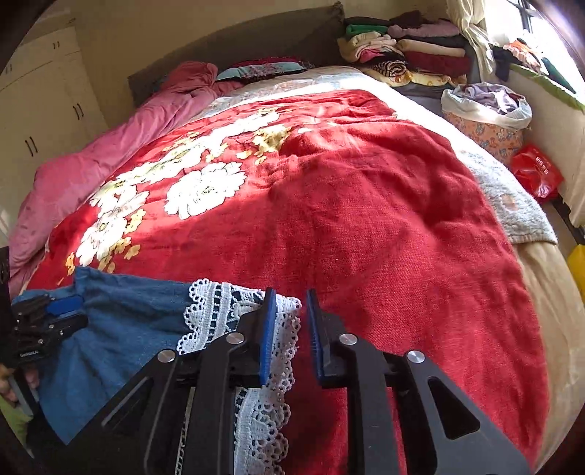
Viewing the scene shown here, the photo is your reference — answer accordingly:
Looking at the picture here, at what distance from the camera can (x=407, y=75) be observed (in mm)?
960

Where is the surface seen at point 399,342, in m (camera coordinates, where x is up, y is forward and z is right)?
(-0.052, 0.096, 0.056)

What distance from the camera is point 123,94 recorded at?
1632 millimetres

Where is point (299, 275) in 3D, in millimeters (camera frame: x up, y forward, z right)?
(-22, 139, 5)

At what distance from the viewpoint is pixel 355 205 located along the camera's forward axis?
0.159m

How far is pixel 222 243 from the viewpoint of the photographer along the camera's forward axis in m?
0.177

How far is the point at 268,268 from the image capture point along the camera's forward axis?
147 mm

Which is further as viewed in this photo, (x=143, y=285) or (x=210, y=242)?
(x=210, y=242)

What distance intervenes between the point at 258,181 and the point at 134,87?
2.512m

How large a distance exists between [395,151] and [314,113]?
9.45 inches

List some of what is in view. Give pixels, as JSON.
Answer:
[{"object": "lace hem", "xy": [282, 361]}]

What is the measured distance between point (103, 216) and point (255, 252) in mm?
329

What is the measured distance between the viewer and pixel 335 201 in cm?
16.2

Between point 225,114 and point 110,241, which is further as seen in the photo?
point 225,114

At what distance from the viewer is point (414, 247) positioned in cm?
13.1

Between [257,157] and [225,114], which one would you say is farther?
[225,114]

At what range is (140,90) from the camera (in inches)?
59.61

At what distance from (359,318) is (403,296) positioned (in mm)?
29
